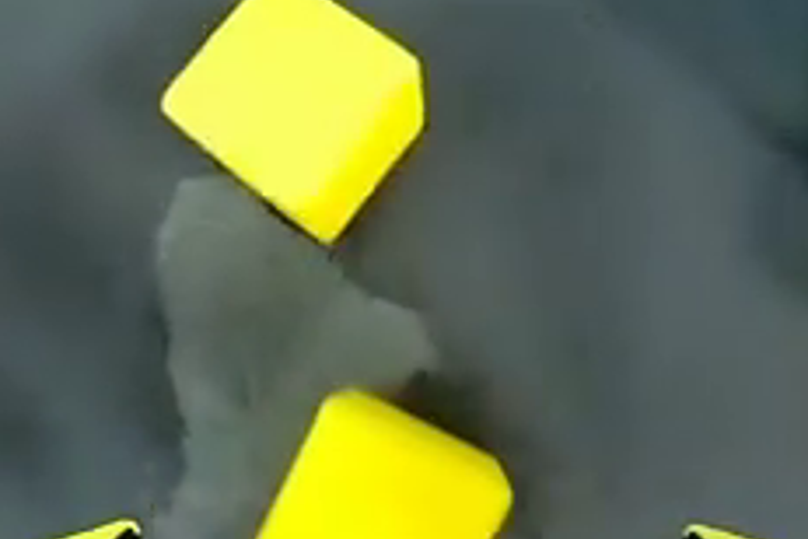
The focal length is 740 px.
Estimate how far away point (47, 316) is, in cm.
13.6
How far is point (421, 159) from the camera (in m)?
0.14
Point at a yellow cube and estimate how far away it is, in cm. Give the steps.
Position in the image: (299, 96)
Endpoints: (239, 179), (362, 23)
Span in pixels = √((362 − 239)² + (179 − 23)²) = 199 px
Physical span ≈ 3.1 cm
Depth = focal length × physical span ÷ span in pixels = 740 × 3.1 ÷ 199 = 11.5 cm
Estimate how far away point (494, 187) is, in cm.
13.7
